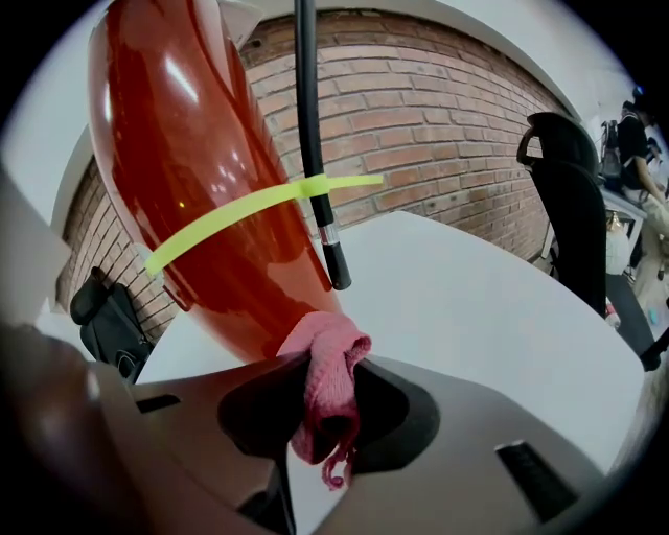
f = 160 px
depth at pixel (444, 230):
281 mm
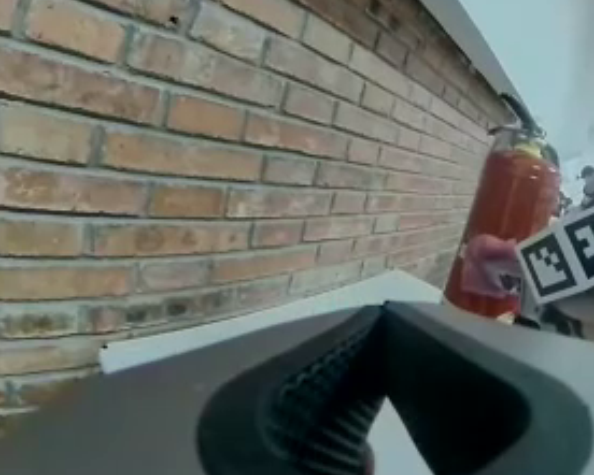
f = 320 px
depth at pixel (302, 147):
564 mm
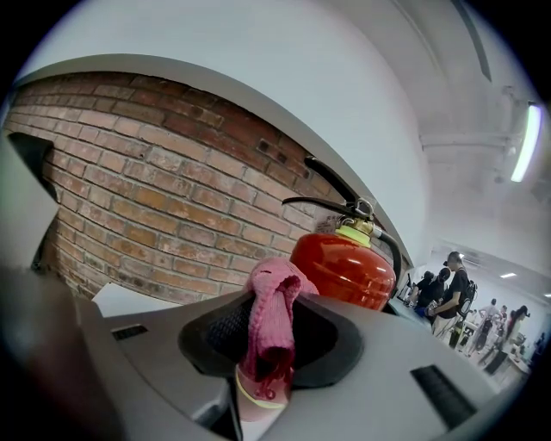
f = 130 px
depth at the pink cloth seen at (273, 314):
84 mm
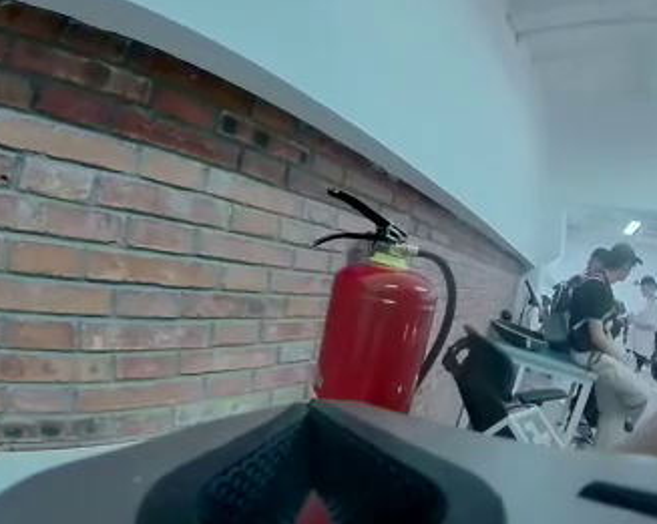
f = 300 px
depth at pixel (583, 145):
2666 mm
